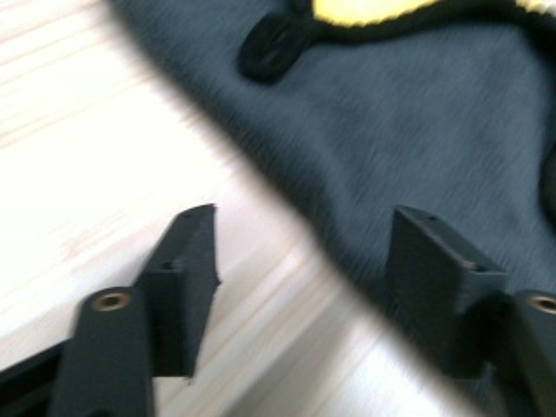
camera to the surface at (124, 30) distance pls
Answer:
The camera is 6.5 inches from the surface at (124, 30).
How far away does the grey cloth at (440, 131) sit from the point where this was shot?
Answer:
6.2 inches.
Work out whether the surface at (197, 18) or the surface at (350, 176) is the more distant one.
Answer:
the surface at (197, 18)
